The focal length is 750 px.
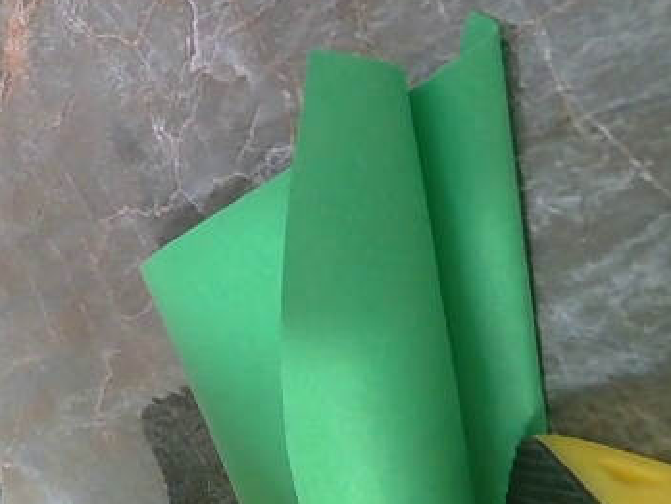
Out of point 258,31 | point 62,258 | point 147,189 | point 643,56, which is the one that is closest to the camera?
point 643,56

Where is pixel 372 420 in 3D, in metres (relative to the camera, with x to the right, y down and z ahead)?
(0.004, 0.019, 0.089)

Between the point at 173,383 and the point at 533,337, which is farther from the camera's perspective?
the point at 173,383

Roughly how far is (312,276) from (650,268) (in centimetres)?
3.6

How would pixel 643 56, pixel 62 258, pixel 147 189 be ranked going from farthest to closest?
pixel 62 258 > pixel 147 189 > pixel 643 56

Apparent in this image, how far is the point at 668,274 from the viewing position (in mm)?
80

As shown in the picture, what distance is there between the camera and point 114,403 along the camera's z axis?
0.568 feet

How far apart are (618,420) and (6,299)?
0.163 m

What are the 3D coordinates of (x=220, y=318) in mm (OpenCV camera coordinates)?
(-20, 11, 130)

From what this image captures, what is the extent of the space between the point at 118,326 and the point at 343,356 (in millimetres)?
86

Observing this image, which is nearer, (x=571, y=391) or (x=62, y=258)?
(x=571, y=391)

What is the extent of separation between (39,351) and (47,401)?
16 mm

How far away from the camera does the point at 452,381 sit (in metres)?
0.093

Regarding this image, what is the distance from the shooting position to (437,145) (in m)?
0.089

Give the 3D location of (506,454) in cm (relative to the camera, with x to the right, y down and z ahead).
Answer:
(2.1, 2.5, 9.7)

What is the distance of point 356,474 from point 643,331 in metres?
0.036

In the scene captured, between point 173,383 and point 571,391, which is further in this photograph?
point 173,383

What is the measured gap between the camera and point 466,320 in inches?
3.71

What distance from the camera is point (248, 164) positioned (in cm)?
11.6

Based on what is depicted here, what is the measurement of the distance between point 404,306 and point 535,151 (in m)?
0.023

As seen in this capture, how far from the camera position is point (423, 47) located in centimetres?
8.9

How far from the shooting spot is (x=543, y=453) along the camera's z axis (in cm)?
9.0

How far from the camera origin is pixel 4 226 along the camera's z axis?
185 mm
